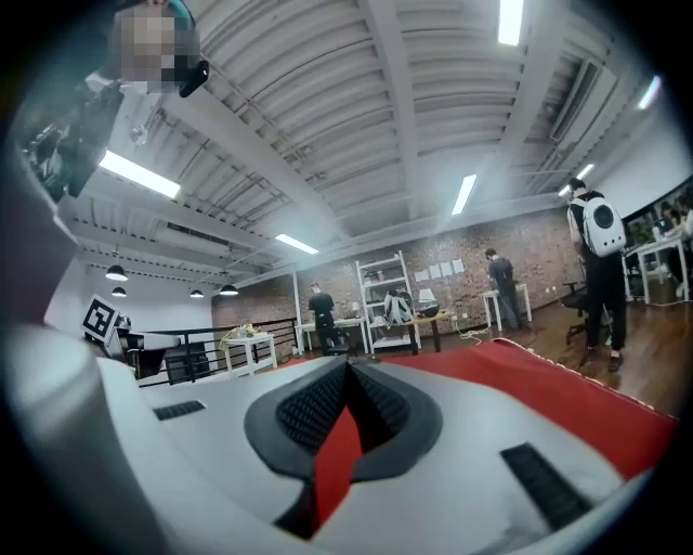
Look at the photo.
Operator: From this vantage point, how far off is the surface at (471, 151)?
Options: 0.47 m | 0.92 m | 1.83 m
Robot: 1.83 m
Operator: Relative to the camera, is the surface at (315, 240) farther off than the surface at (381, 188)?
Options: Yes | No
Robot: Yes
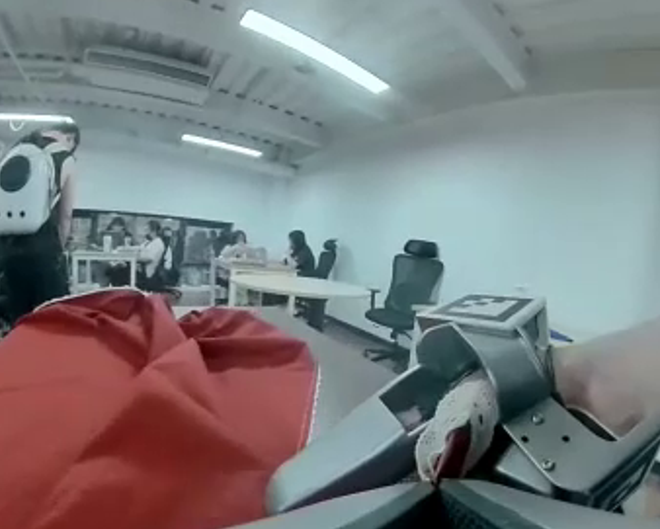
Operator: From this vantage point, how far off is the surface at (520, 221)?
Options: 0.92 m | 2.03 m
Robot: 2.03 m
Operator: Relative to the camera, is the surface at (350, 241) farther off than the surface at (547, 235)?
Options: Yes | No
Robot: Yes
